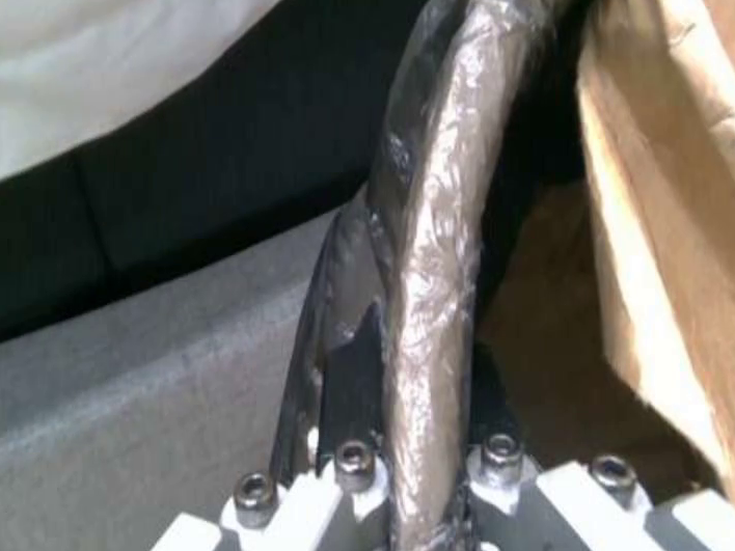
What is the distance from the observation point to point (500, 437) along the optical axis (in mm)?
101

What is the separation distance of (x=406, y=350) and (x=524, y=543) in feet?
0.109

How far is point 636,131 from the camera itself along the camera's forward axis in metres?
0.114

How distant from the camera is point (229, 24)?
0.191 m

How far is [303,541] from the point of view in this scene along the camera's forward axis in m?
0.078

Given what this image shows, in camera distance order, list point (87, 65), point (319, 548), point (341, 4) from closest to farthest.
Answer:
point (319, 548) → point (87, 65) → point (341, 4)

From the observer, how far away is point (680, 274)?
0.376 feet

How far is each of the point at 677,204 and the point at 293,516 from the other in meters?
0.094

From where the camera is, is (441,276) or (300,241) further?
(300,241)

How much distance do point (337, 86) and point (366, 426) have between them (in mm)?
194

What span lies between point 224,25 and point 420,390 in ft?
0.465

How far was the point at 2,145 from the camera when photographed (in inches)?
6.49

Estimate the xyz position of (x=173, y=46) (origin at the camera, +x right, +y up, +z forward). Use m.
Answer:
(-0.068, 0.061, 0.181)

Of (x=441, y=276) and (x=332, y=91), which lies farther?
(x=332, y=91)

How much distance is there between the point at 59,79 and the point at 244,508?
0.131m

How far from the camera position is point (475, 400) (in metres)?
0.110

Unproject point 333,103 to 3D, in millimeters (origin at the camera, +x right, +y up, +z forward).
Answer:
(-18, 68, 274)

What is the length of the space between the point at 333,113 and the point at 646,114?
18.7 centimetres

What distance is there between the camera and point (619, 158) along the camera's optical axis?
0.116 metres

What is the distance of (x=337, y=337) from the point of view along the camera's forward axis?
0.438ft

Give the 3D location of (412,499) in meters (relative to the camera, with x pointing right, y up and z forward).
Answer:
(0.008, -0.031, 0.092)

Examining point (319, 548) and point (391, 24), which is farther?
point (391, 24)

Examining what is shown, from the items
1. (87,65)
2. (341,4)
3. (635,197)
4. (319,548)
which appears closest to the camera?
(319,548)
